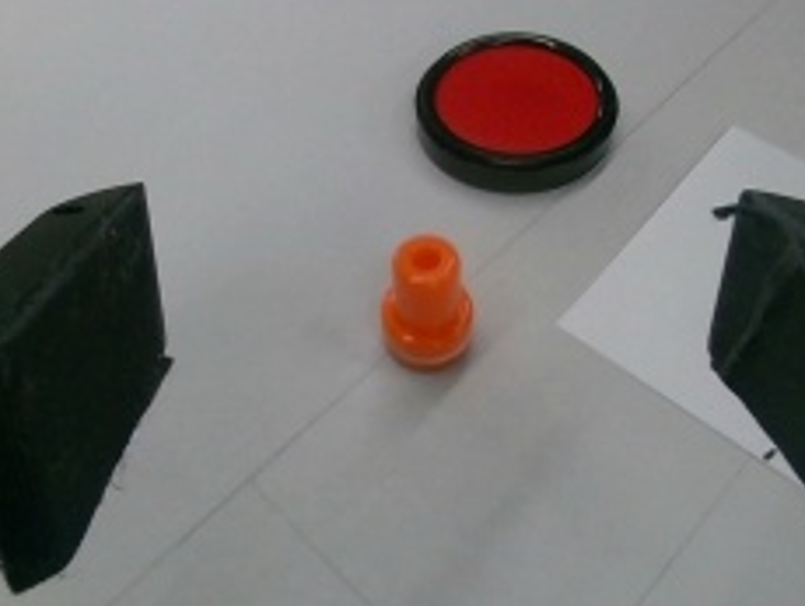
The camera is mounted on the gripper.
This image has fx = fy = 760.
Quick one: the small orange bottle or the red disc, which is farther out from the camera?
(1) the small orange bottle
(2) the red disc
(2)
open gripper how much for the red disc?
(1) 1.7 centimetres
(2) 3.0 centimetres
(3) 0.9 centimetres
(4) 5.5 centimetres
(4)
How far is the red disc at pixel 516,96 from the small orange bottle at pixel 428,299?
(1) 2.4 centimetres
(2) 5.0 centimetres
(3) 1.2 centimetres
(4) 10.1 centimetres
(4)
